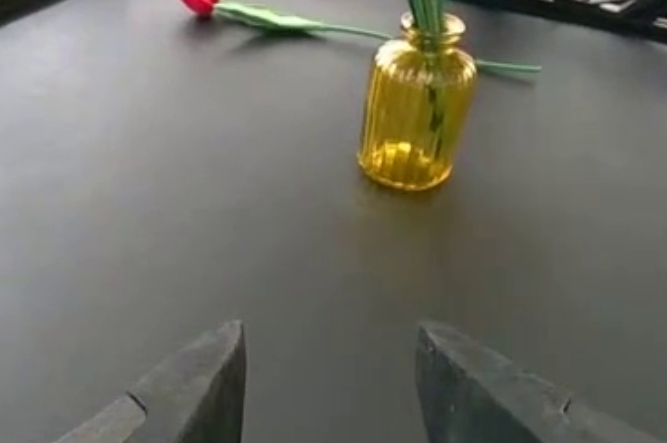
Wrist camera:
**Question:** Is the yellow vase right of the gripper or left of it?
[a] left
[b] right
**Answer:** b

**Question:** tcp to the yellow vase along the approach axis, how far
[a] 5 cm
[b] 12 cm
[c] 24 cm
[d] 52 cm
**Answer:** c

